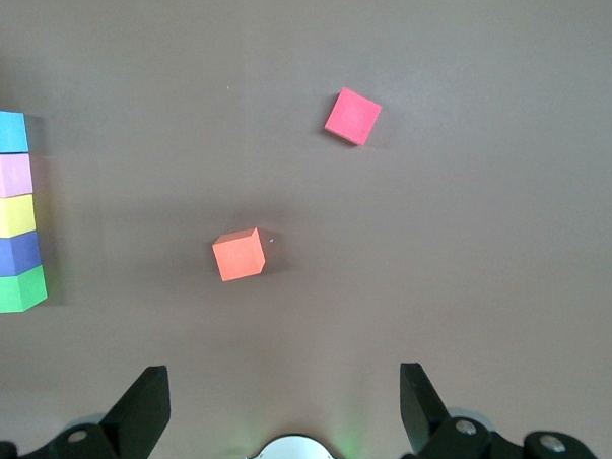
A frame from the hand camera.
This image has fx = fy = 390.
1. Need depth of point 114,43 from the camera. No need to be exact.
59 centimetres
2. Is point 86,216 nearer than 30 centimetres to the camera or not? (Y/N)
N
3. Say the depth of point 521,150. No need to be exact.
61 centimetres
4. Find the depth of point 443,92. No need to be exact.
60 centimetres
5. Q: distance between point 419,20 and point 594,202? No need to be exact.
40 centimetres
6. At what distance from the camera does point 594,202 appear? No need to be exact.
63 centimetres
